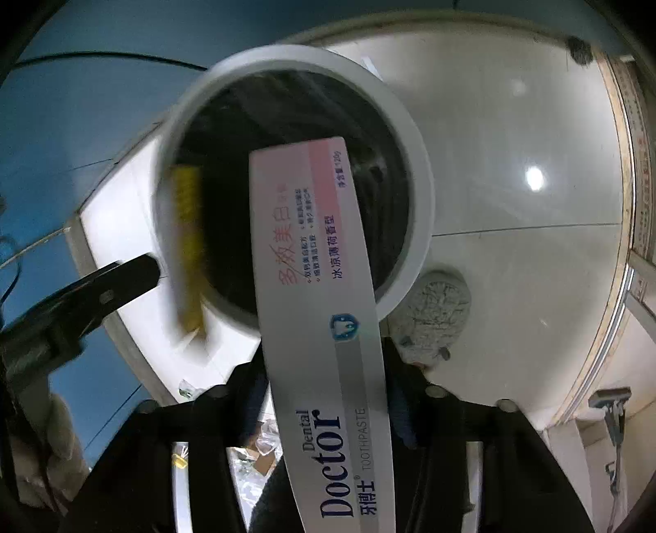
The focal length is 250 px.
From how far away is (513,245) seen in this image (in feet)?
1.02

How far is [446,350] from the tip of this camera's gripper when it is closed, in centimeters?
32.2

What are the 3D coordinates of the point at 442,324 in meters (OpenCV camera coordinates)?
(0.187, 0.074, 0.379)

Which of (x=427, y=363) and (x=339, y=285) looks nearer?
(x=339, y=285)

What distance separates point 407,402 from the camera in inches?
2.89

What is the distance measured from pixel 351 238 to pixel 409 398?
6.1 centimetres

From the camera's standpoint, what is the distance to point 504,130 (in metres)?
0.24

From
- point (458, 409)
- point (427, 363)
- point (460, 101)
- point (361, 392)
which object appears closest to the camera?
point (458, 409)

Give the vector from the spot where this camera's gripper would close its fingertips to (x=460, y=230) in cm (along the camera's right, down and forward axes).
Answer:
(19.3, -10.8, 20.0)

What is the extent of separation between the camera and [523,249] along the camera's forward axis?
0.31 meters

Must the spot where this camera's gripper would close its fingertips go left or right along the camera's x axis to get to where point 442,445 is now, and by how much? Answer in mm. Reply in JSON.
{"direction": "right", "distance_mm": 29}

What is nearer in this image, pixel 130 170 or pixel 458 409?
pixel 458 409

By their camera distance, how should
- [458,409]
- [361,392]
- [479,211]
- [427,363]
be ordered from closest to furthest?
[458,409]
[361,392]
[479,211]
[427,363]

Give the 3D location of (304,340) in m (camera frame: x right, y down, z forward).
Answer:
(-0.008, 0.022, 0.091)

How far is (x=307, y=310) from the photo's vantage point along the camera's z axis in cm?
9.2

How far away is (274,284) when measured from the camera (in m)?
0.09

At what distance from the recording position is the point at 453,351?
0.42 metres

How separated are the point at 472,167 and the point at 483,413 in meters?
0.33

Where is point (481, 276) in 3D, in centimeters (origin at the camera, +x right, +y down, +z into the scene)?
(24.4, -0.4, 35.0)

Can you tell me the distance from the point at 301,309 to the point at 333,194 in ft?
0.15

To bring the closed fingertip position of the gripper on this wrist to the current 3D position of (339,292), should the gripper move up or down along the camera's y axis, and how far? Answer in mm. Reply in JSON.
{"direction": "up", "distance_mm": 32}

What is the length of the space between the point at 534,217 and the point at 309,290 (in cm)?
38.4

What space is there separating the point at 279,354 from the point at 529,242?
403 mm

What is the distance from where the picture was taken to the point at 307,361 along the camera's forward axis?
0.09m

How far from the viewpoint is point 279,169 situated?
0.10 meters

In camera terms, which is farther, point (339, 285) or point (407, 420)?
point (339, 285)

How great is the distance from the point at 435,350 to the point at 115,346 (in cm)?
121.9
